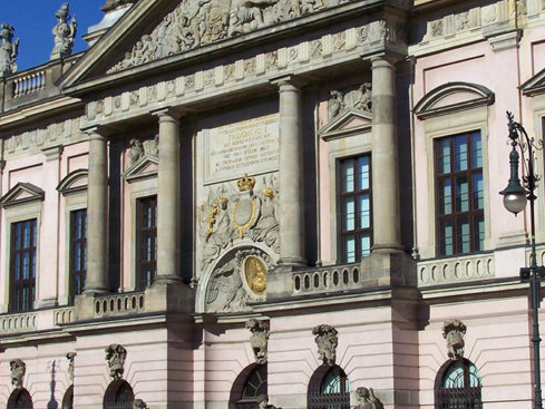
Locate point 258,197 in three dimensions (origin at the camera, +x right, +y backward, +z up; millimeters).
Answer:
(-384, -35685, 179)

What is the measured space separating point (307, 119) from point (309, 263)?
3741 millimetres

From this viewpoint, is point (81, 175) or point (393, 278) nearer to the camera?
point (393, 278)

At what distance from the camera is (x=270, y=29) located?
3437 cm

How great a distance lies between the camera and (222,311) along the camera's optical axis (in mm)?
36190

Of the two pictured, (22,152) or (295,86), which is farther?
(22,152)

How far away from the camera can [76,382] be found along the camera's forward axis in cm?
3866

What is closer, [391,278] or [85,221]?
[391,278]

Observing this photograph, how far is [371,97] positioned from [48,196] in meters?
13.9

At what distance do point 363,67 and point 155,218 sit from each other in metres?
8.93

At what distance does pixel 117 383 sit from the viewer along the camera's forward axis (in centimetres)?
3767

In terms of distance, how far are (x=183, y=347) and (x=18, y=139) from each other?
11.6m

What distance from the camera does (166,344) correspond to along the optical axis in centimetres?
3606

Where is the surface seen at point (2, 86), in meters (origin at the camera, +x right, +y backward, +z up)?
(-9.16, -45.73, 4.02)

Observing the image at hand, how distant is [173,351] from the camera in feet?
119

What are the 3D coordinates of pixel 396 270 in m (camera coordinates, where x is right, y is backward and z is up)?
(2.89, -31.32, -1.54)

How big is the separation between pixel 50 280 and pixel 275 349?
37.0 feet

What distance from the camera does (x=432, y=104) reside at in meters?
32.4

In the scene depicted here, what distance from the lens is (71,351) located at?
40.6m

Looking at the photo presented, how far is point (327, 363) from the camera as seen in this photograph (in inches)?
1275

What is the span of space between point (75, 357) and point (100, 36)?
955cm
